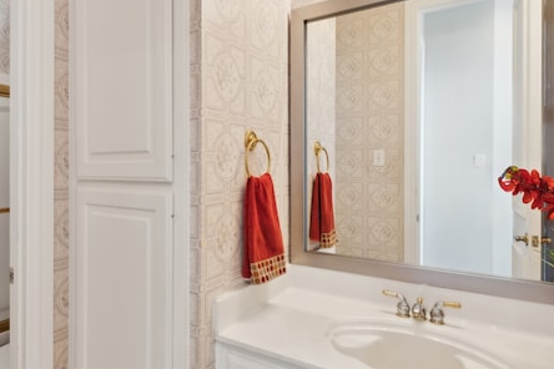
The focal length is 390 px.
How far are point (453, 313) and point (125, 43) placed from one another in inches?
49.4

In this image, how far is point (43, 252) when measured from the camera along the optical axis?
114 cm

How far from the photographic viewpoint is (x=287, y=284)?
1.47 metres

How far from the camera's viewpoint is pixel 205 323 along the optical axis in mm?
1044

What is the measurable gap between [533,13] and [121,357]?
1.52 metres

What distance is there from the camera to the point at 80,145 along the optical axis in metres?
1.20

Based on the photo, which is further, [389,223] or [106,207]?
[389,223]

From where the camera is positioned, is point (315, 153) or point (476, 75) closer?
point (476, 75)

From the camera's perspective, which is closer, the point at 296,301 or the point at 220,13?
the point at 220,13

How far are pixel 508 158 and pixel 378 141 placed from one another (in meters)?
0.36

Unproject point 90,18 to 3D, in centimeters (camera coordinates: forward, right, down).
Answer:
(116, -59, -53)

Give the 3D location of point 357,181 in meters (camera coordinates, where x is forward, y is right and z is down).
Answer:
(1.42, 0.28, -0.01)

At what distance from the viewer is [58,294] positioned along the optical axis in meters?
1.20

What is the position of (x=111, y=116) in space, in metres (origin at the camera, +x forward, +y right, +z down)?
(1.13, -0.50, -0.21)

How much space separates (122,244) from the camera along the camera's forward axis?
111cm

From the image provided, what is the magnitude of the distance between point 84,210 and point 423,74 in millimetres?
1166

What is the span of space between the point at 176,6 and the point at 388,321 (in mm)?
1085

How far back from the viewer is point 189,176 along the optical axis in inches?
40.0

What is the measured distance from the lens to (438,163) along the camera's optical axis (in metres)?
1.29

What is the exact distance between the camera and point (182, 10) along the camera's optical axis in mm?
1005

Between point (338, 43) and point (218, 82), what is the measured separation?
561 mm
